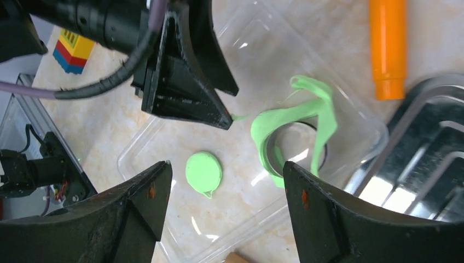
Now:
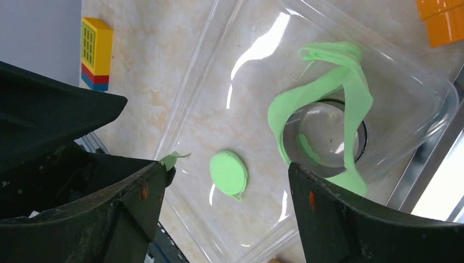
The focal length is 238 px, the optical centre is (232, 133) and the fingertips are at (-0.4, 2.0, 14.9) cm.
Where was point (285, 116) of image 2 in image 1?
[268, 130]
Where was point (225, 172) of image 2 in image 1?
[201, 171]
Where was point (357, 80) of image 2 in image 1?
[328, 110]
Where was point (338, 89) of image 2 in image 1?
[313, 115]
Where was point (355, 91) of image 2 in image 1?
[326, 119]
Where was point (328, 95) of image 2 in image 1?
[304, 119]
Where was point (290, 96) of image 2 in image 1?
[273, 115]
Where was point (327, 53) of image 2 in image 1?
[312, 85]
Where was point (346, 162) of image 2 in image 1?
[312, 170]
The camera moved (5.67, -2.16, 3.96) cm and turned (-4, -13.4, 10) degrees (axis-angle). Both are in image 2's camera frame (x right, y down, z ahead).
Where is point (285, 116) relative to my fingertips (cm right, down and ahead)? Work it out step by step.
In image 1: (268, 130)
Lens distortion: small
With the camera's turn undone = (268, 130) rotated by (4, 13.4, -10) degrees = (325, 101)
Disparity in x = 325 - 285 = 40 px
Pixels from centre = 325 - 232 = 93 px
Depth = (focal length * move right - pixels from centre * move ahead) / disparity = (238 * 5.67 - 93 * 3.96) / 40 = (1349.46 - 368.28) / 40 = 981.18 / 40 = 24.5 cm
Right of the camera = (x - centre x) * depth / focal length = (285 - 232) * 24.5 / 238 = 5.5 cm
Down from the camera = (y - centre y) * depth / focal length = (116 - 133) * 24.5 / 238 = -1.8 cm
Offset = (right, down, depth) - fingertips = (5.5, -1.8, 24.5) - (-0.4, 2.0, 14.9) = (5.9, -3.8, 9.6) cm
Between the fingers? no
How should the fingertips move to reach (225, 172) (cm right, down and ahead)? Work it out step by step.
In image 1: (201, 171)
Lens distortion: small
With the camera's turn undone = (201, 171) rotated by (4, 13.4, -10) degrees = (262, 154)
Disparity in x = 262 - 225 = 37 px
Pixels from centre = 262 - 232 = 30 px
Depth = (focal length * move right - pixels from centre * move ahead) / disparity = (238 * 5.67 - 30 * 3.96) / 37 = (1349.46 - 118.8) / 37 = 1230.66 / 37 = 33.3 cm
Right of the camera: about -0.9 cm
Down from the camera: about 5.6 cm
Offset = (right, down, depth) - fingertips = (-0.9, 5.6, 33.3) - (-0.4, 2.0, 14.9) = (-0.5, 3.6, 18.4) cm
Between the fingers? no
